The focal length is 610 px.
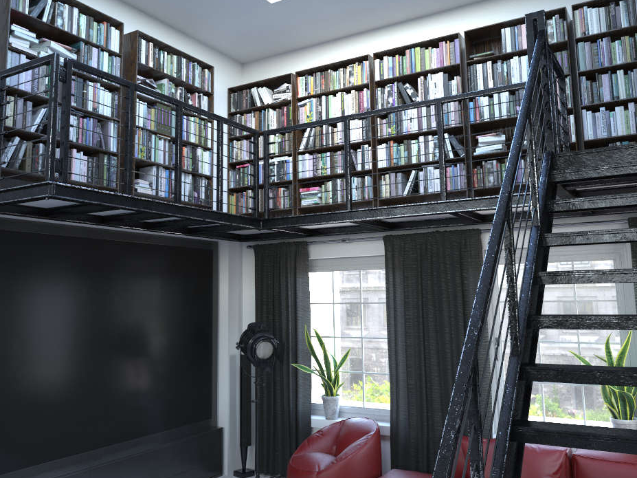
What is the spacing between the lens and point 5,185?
14.4ft

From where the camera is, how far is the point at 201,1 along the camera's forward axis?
5528mm

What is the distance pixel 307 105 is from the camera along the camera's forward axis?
624cm

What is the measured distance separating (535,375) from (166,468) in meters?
4.44

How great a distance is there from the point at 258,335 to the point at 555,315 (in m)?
3.66

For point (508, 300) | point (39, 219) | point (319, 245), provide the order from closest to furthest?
point (508, 300) → point (39, 219) → point (319, 245)

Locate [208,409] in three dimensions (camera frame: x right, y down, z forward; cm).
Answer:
(-114, 176, 638)

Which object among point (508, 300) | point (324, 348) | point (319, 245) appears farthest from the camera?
point (319, 245)

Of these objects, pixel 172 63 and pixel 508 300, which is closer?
pixel 508 300

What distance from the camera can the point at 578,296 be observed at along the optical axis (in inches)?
205

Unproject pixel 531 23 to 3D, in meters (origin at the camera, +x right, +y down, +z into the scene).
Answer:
(1.19, -1.20, 3.36)

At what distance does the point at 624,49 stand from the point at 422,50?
1698 millimetres

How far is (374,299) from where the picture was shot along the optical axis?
6.14m

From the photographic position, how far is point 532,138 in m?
2.79

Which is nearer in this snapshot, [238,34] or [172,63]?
[172,63]

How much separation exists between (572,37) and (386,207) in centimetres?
220

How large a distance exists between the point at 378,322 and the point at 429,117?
6.75ft

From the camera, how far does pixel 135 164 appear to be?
5347 mm

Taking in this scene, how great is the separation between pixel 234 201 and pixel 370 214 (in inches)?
81.9

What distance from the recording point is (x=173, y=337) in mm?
5993

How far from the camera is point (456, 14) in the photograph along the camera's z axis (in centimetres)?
577

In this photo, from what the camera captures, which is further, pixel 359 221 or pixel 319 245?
pixel 319 245

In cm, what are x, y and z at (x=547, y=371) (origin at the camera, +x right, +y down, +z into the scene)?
(81, 47, 219)
